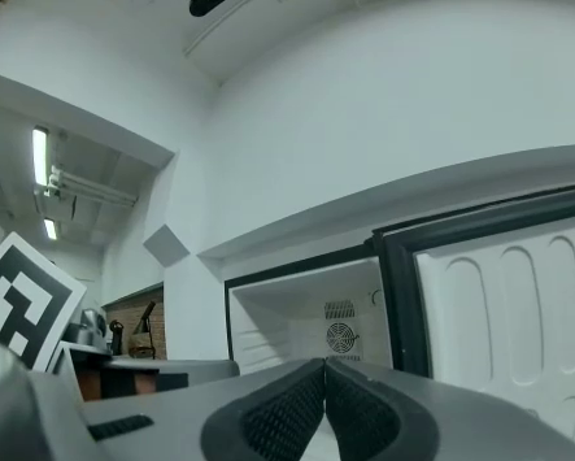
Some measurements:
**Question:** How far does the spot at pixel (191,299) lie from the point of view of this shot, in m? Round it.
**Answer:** 0.92

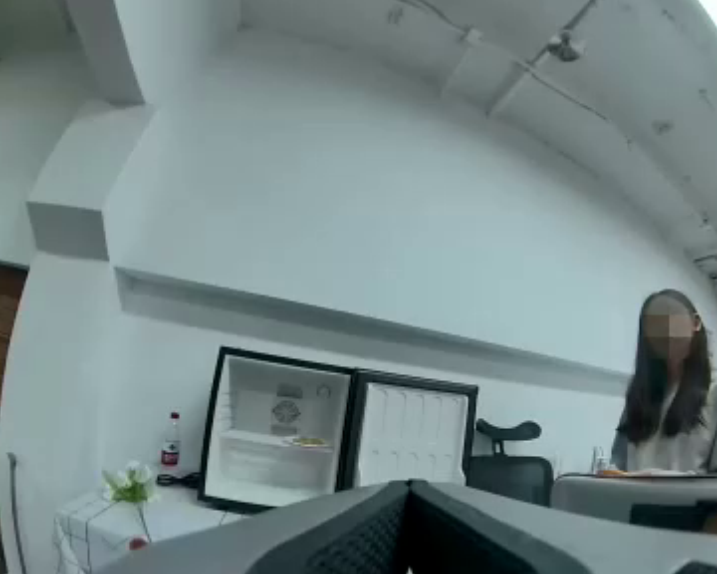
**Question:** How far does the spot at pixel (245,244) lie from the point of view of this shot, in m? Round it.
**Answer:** 1.16

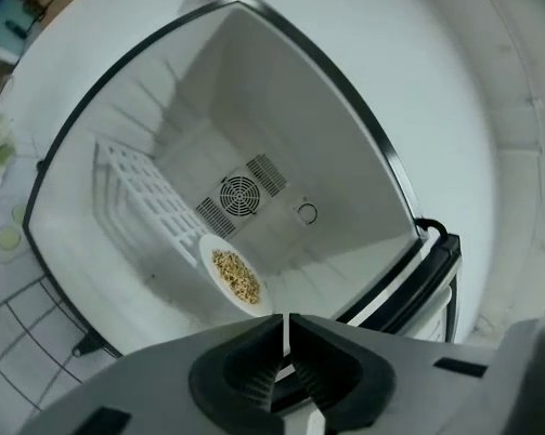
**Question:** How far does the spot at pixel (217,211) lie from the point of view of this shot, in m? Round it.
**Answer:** 0.33

